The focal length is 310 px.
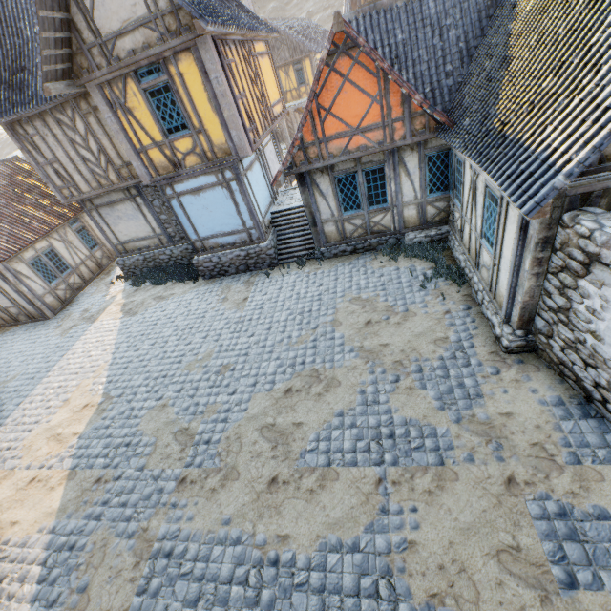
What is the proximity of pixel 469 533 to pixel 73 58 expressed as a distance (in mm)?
14134

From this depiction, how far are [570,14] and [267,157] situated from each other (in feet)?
34.3

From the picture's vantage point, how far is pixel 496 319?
22.4 ft

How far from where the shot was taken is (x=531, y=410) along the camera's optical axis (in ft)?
18.1

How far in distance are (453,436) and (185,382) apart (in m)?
6.71

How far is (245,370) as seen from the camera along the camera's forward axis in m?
8.20

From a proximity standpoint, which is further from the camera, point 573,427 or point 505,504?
point 573,427

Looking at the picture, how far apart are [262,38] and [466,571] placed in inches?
694

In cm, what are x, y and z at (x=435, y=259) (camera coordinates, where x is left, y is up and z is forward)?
(-397, 141, 931)

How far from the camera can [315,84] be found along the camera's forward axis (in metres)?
7.12

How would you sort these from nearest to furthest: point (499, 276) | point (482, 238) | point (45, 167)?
point (499, 276)
point (482, 238)
point (45, 167)

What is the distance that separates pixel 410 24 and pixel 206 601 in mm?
13530

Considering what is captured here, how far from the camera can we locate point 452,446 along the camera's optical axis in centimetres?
543

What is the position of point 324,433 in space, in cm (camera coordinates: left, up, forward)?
(-38, -263, 625)

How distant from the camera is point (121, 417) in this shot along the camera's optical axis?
812cm

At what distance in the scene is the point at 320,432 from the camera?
6289 millimetres

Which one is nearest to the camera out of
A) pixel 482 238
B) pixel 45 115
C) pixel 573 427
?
pixel 573 427

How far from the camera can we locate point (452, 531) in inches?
179

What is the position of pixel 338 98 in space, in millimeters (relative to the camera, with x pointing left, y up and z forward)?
(-849, 5328, 7875)

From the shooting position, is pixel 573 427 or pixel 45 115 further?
pixel 45 115

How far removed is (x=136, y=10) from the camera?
7734mm

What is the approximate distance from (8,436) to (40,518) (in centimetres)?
373

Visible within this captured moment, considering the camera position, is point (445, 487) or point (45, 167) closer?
point (445, 487)
